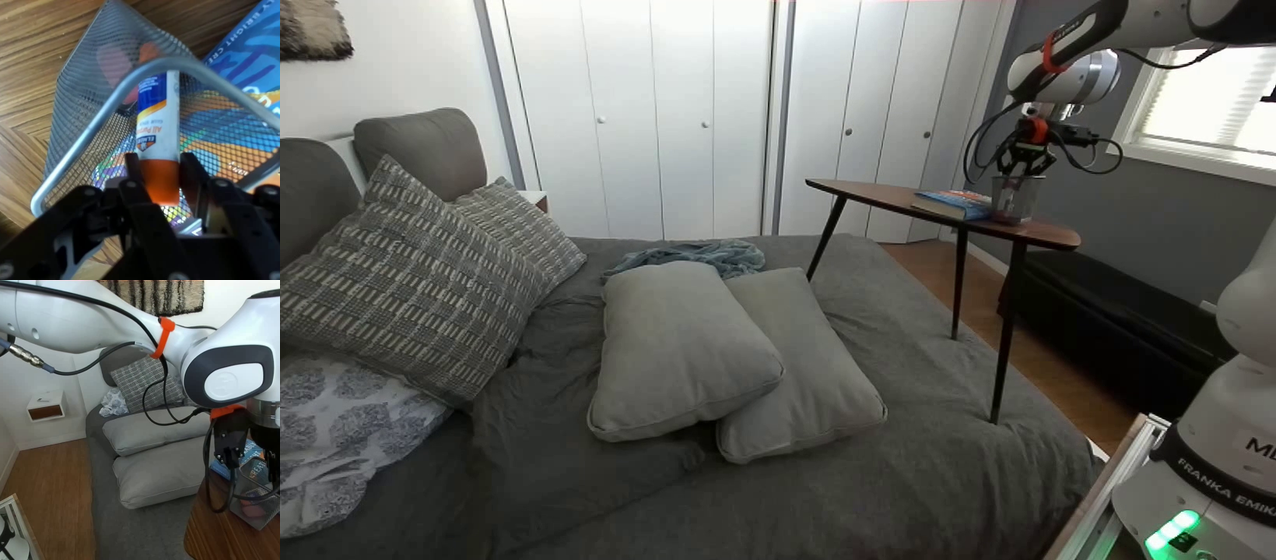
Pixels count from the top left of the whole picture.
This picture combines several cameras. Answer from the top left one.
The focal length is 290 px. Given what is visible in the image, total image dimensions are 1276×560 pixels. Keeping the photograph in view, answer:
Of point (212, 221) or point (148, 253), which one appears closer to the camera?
point (148, 253)

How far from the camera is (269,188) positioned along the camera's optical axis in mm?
128

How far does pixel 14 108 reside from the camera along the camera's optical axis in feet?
0.729

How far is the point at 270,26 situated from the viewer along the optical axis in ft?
0.591

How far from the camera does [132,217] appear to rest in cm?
9.5

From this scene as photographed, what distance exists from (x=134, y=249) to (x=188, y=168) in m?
0.074

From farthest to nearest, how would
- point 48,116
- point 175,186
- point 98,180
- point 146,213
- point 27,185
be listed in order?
point 27,185
point 98,180
point 48,116
point 175,186
point 146,213

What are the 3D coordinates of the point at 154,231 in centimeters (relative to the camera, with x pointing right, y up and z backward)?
(0.4, -2.9, -9.0)

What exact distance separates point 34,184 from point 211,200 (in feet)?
0.675

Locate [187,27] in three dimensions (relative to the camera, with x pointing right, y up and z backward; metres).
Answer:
(0.032, 0.078, -0.202)

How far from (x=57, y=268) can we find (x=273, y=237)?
0.214ft

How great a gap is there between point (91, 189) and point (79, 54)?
0.115 meters

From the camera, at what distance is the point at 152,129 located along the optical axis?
16.9cm

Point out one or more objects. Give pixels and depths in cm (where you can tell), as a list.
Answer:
- glue stick (154, 128): 16.9 cm
- grey wire mesh cup (85, 134)

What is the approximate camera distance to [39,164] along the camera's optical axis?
0.263 meters

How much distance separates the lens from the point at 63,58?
0.665ft

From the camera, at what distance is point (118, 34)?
17.8cm

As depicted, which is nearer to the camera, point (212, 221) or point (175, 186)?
point (212, 221)
